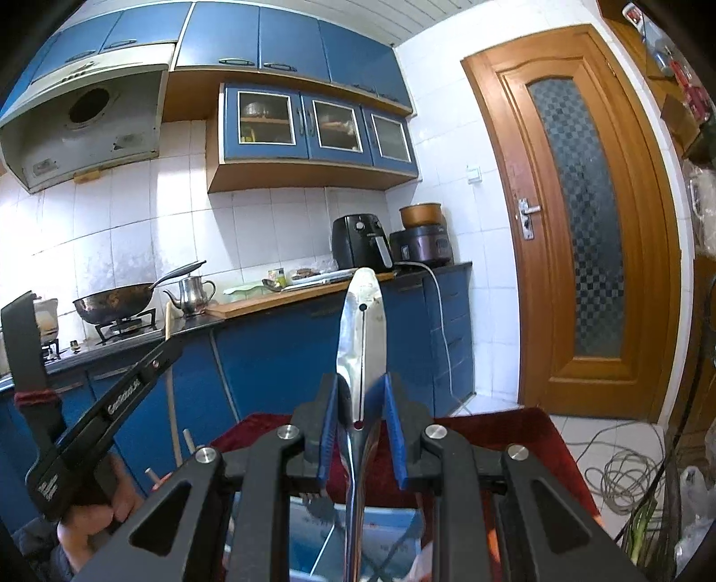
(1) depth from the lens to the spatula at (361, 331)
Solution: around 5.1 inches
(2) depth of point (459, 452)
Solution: around 2.7 inches
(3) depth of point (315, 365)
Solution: around 32.6 inches
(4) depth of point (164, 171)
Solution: around 34.7 inches
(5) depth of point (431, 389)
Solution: around 48.3 inches
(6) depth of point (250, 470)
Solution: around 2.4 inches
